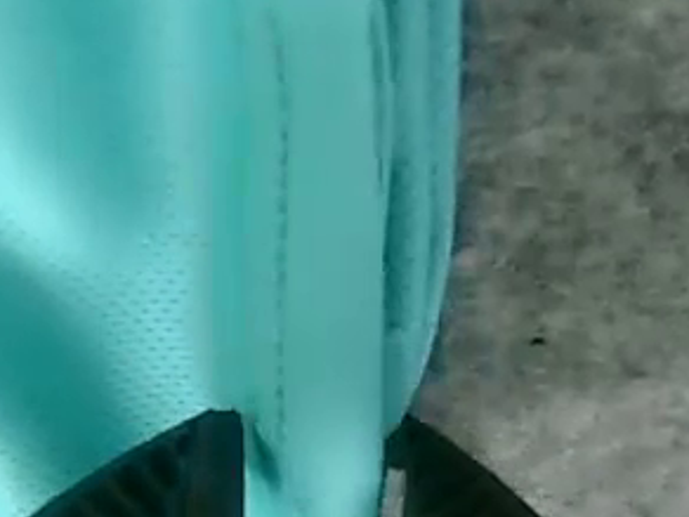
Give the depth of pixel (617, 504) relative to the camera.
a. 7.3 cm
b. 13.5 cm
b. 13.5 cm
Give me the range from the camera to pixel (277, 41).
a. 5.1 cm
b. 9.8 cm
b. 9.8 cm
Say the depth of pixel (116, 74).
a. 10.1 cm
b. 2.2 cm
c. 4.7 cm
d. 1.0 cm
a. 10.1 cm
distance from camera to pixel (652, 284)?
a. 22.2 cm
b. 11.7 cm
b. 11.7 cm
